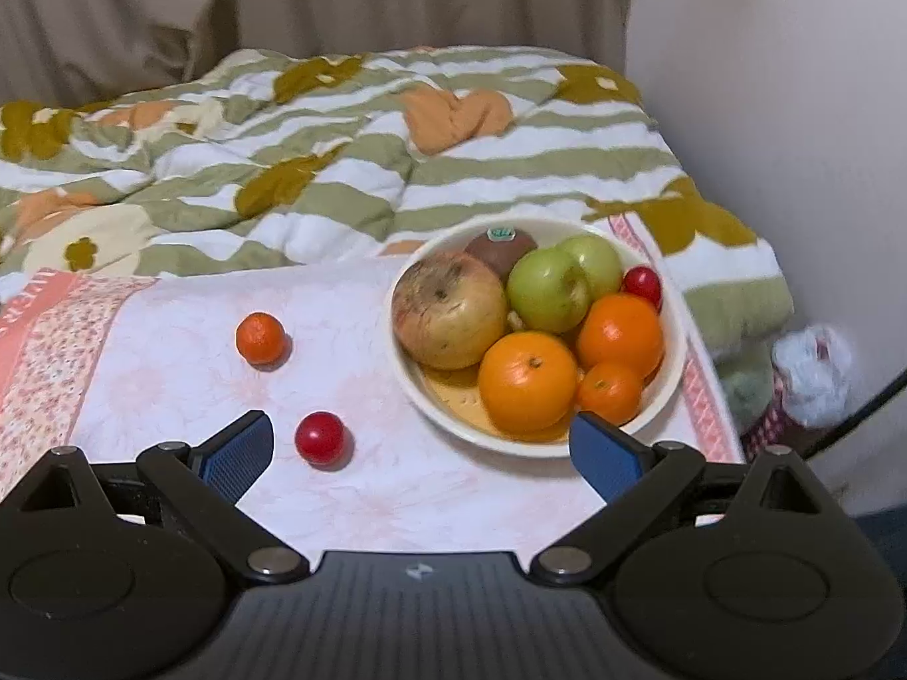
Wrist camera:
1. If you covered the right half of this photo with your hand, would most of the cloth at pixel (145, 382) still be visible?
yes
2. If you cut the picture in two and binned the half with the small mandarin at pixel (260, 338), which half, right or left, did you bin?
left
